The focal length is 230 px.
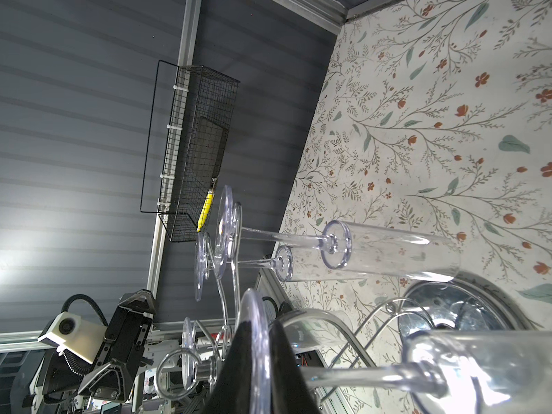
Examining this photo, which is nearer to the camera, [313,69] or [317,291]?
[317,291]

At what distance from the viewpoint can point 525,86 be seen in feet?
0.971

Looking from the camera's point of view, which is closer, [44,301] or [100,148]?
[100,148]

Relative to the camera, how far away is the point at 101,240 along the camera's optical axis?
2.065 feet

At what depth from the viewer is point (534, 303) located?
10.75 inches

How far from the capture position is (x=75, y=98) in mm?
494

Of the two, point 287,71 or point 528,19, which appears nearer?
point 528,19

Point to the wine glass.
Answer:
(253,308)

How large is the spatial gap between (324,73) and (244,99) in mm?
263

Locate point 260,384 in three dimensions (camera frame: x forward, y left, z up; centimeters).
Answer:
(7.1, 0.5, -5.0)

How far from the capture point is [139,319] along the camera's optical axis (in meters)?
0.406

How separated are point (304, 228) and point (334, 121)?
28.0cm

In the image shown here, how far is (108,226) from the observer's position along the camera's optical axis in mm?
622

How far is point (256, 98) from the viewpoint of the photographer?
0.653 metres

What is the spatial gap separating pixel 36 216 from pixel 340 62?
856 mm

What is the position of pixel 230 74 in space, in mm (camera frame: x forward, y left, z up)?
(604, 122, 331)

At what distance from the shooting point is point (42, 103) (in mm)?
474

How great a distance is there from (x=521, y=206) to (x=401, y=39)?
0.345 meters
